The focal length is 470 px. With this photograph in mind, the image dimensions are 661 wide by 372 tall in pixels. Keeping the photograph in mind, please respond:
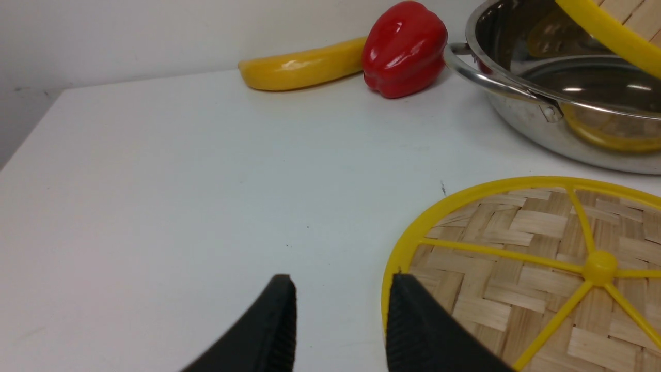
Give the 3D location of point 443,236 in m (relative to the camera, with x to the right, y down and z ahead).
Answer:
(0.073, 0.029, 0.308)

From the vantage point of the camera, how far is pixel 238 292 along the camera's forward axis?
0.302 metres

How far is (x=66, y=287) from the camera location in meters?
0.317

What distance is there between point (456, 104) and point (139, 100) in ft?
1.115

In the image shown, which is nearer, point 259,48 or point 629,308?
point 629,308

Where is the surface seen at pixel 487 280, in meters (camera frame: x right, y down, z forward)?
(0.091, 0.052, 0.275)

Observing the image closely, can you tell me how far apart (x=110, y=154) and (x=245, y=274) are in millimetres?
215

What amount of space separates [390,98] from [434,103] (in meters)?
0.045

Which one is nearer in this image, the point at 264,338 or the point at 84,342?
the point at 264,338

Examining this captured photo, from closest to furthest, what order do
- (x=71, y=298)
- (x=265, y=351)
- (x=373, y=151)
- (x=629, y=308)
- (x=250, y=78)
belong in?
(x=265, y=351)
(x=629, y=308)
(x=71, y=298)
(x=373, y=151)
(x=250, y=78)

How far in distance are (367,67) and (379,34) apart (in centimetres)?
3.3

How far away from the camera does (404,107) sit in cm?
46.4

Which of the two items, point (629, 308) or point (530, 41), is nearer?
point (629, 308)

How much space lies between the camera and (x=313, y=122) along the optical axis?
0.456m

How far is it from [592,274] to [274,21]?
0.407m

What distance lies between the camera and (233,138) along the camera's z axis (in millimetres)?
445

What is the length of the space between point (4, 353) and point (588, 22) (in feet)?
1.361

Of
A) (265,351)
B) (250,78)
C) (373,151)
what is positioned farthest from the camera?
(250,78)

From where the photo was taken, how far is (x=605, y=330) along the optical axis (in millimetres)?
244

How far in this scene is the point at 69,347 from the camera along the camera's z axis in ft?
0.916

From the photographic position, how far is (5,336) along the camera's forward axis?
28.8 cm

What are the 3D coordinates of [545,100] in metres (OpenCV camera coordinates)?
(0.145, -0.062, 0.319)

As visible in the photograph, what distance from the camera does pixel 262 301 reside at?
0.320 feet
